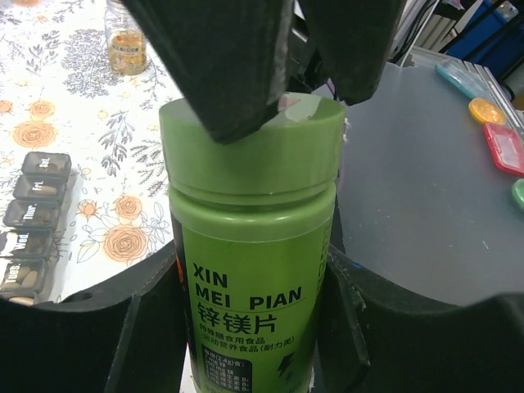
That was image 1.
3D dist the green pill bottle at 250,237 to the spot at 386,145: 48.7 cm
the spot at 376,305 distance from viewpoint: 6.5 cm
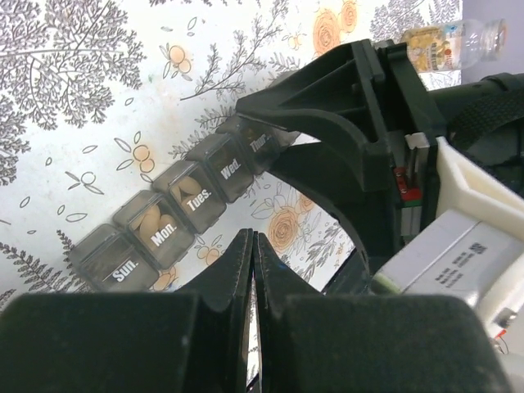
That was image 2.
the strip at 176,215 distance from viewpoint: 18.0 cm
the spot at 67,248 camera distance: 16.3 cm
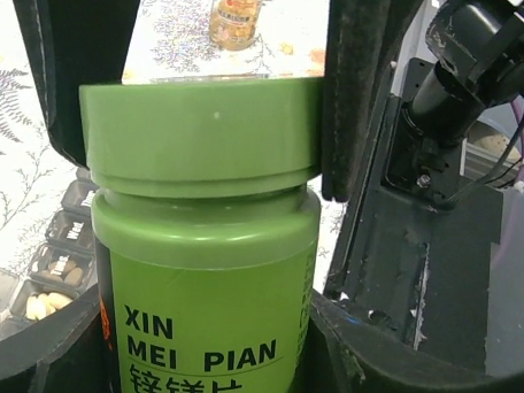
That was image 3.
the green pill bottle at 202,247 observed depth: 7.6 cm
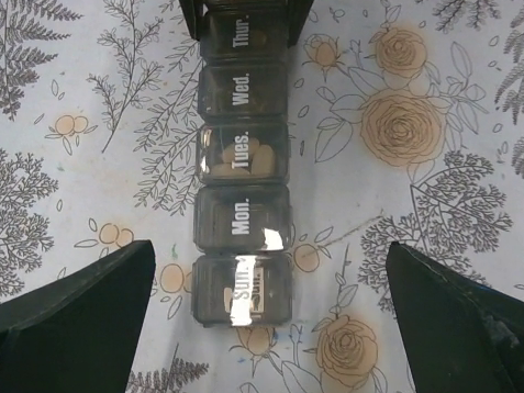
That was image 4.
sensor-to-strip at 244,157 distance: 18.2 cm
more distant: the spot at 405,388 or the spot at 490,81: The spot at 490,81
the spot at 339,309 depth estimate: 18.6 cm
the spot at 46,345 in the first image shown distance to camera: 4.7 cm
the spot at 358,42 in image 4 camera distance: 21.8 cm
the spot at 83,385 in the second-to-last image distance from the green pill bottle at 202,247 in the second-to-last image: 4.4 cm
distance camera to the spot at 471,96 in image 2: 14.4 cm
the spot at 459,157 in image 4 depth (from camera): 20.0 cm
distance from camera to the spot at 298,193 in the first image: 7.6 cm
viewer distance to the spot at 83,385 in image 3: 9.0 cm
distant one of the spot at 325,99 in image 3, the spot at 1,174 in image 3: The spot at 1,174 in image 3
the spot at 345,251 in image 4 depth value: 19.2 cm
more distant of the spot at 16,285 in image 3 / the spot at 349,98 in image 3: The spot at 16,285 in image 3
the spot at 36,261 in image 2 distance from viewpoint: 15.4 cm
